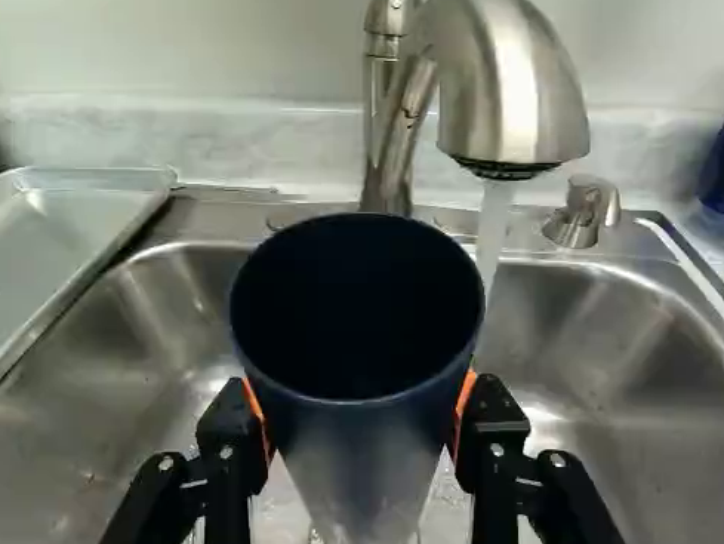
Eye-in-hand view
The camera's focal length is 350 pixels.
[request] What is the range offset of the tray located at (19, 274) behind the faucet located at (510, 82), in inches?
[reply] 7.8 inches
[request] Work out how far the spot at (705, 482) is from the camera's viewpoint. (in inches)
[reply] 9.9 inches
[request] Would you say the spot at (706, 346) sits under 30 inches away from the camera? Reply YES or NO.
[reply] YES
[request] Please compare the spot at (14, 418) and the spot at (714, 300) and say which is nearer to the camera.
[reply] the spot at (14, 418)
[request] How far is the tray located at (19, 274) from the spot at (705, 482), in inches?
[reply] 23.8 inches
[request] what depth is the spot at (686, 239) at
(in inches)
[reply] 14.3 inches
